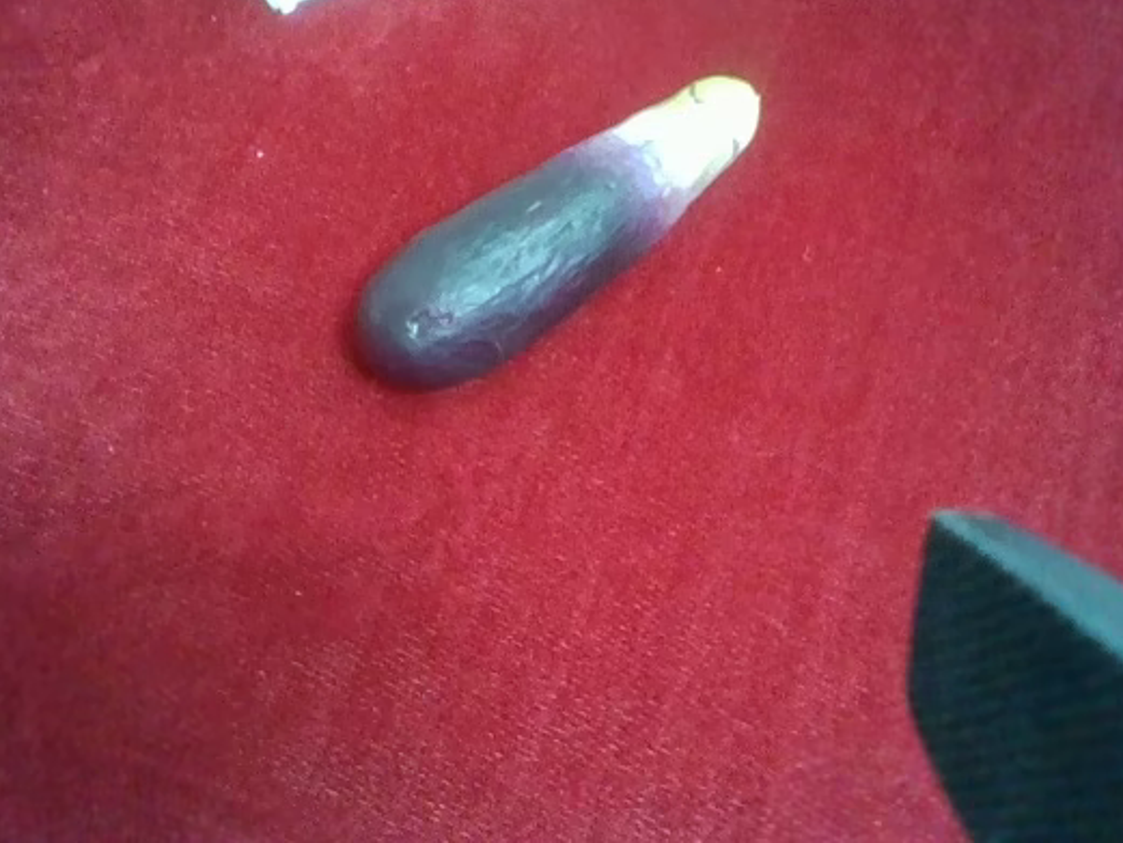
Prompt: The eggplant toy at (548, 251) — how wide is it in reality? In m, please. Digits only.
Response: 0.039

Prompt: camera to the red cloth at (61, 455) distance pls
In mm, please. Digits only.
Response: 380

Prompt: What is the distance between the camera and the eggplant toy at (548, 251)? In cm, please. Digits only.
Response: 36.6

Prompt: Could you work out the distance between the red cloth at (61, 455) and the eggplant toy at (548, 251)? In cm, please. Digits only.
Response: 15.1

